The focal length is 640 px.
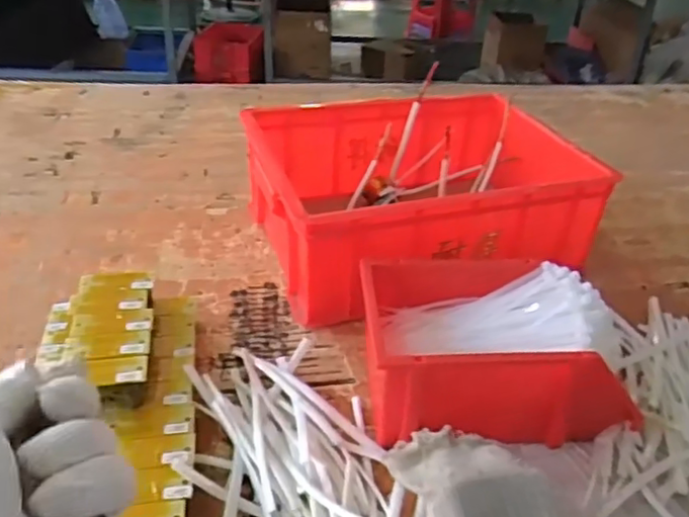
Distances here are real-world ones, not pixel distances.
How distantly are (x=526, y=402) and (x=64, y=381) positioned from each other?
0.383 m

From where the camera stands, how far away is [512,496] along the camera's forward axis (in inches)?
16.11

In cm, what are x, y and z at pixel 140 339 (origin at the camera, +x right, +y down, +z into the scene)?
(-18.7, 7.4, 59.9)

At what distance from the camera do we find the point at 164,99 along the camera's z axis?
131.9 cm

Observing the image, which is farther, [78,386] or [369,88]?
[369,88]

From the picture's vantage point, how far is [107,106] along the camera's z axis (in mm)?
1257

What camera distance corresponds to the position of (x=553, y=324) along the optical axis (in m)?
0.582

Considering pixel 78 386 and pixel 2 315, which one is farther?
pixel 2 315

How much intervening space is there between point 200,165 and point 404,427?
2.189ft

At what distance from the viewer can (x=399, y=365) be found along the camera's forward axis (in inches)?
20.56

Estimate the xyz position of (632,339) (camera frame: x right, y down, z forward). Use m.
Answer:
(0.332, 0.093, 0.723)

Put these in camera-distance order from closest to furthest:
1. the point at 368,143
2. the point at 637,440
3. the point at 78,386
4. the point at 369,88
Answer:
the point at 78,386
the point at 637,440
the point at 368,143
the point at 369,88

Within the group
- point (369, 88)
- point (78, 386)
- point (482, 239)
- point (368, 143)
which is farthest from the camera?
point (369, 88)

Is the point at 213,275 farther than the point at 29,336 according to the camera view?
Yes

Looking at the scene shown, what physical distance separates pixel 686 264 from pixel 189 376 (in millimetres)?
729

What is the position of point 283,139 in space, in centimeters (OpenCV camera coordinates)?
(-8.6, -17.1, 92.3)

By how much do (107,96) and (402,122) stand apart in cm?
68.6

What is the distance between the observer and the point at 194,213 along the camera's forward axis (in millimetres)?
929

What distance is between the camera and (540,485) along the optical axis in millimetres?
414

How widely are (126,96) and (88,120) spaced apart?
151 mm

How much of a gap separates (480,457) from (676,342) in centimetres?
40.0

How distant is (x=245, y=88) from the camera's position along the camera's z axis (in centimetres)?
142.0

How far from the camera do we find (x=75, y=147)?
3.610ft
